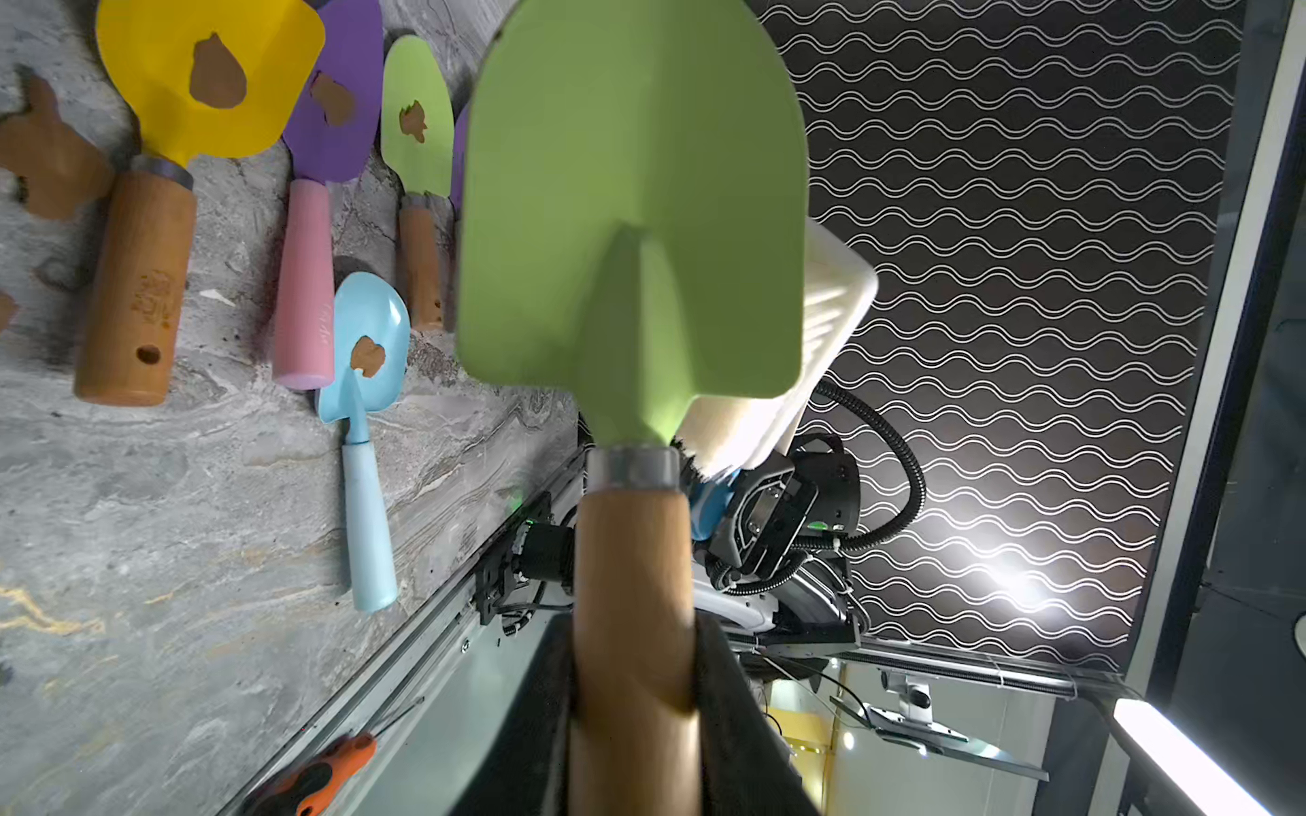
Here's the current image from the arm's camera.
What is the distance between the pink handle @ (306,287) and the green hand trowel @ (637,191), measured point to point? A rough figure will do.
Answer: ~21 centimeters
Give me the range from the camera to the green hand trowel @ (637,191). A rough figure will do.
Answer: ~10 centimeters
Let me know the depth of the pink handle. A rough figure will do.
Answer: ~23 centimeters
